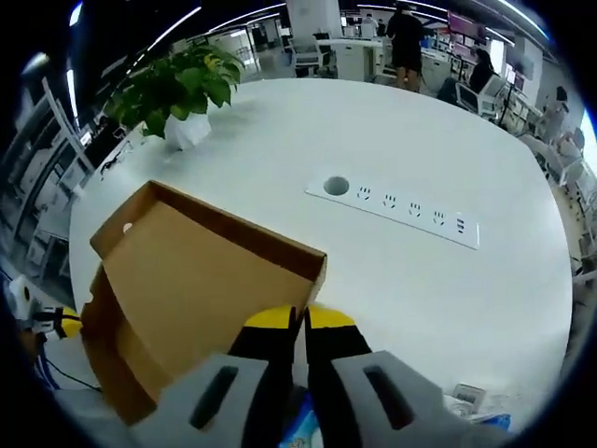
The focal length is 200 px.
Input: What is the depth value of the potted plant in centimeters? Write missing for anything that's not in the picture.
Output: 32.1 centimeters.
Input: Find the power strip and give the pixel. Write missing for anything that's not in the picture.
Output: (396, 208)
